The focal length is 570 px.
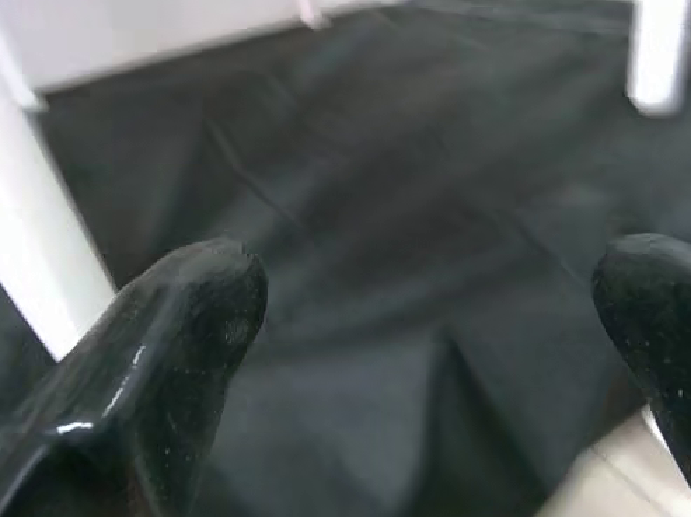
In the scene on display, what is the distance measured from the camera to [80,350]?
6.6 centimetres

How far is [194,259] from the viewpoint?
83 millimetres

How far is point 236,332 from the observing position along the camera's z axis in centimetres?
9.0

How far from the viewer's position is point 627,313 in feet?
0.287

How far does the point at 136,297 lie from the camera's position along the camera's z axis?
0.074 metres

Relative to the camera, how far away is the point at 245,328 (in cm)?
9.3

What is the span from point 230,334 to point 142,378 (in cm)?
2.3

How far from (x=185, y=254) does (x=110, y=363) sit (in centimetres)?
2.5

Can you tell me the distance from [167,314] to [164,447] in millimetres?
15

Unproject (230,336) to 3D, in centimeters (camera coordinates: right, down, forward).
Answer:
(-1.7, 1.2, 8.7)

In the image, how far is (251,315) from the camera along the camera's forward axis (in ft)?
0.310

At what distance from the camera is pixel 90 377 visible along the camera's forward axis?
0.063 m

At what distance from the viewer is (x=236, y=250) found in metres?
0.094

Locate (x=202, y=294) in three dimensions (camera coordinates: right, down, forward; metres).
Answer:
(-0.019, 0.005, 0.078)

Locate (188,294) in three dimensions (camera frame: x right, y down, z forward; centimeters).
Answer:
(-2.0, 0.5, 7.5)
